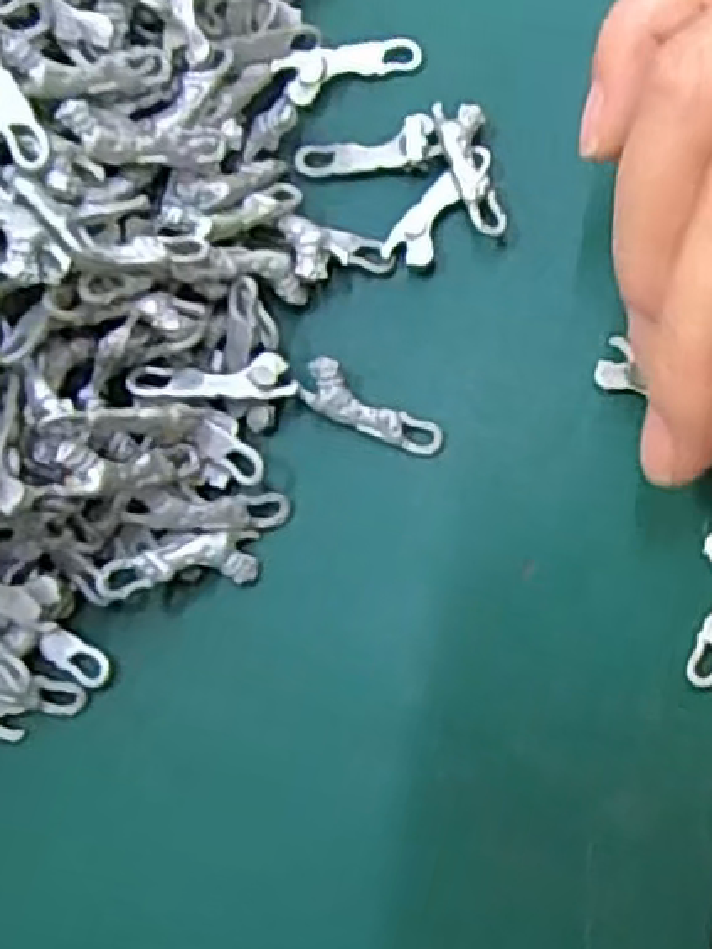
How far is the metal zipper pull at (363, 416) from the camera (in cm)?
21.0
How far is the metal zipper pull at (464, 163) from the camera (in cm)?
21.9
